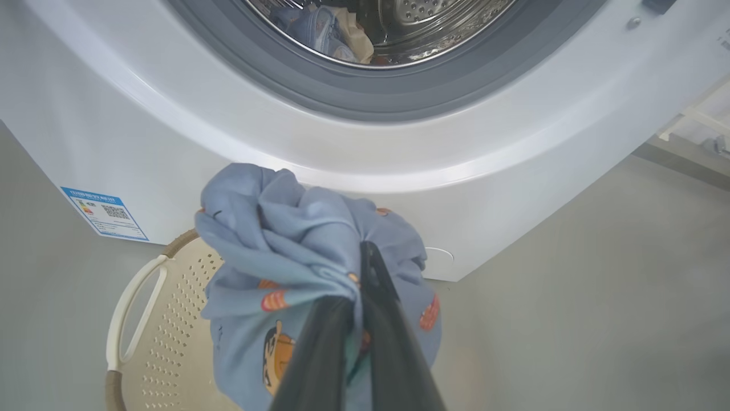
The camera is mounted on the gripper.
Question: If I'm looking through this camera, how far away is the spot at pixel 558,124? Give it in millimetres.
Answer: roughly 253 millimetres

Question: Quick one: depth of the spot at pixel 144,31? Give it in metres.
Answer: roughly 0.190 metres

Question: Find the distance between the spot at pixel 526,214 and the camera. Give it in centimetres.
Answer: roughly 35.3 centimetres

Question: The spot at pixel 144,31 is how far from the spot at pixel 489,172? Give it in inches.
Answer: roughly 12.4 inches

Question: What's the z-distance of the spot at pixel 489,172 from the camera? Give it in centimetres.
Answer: roughly 28.8 centimetres

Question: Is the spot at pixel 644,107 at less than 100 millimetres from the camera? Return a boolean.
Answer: false

